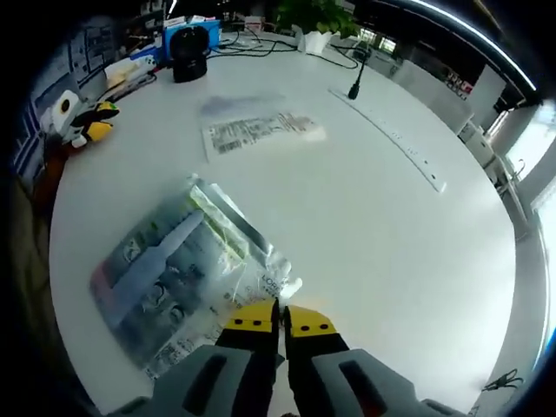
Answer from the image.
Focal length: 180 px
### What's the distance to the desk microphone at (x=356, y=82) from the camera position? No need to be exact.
28 centimetres

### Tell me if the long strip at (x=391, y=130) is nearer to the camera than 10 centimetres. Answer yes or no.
no

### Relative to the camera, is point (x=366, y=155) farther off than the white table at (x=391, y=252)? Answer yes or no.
yes

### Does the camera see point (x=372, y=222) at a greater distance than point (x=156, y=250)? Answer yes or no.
yes

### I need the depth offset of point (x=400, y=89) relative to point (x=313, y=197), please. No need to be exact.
37 centimetres

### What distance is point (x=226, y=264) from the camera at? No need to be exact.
12 centimetres

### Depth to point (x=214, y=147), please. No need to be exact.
19 centimetres

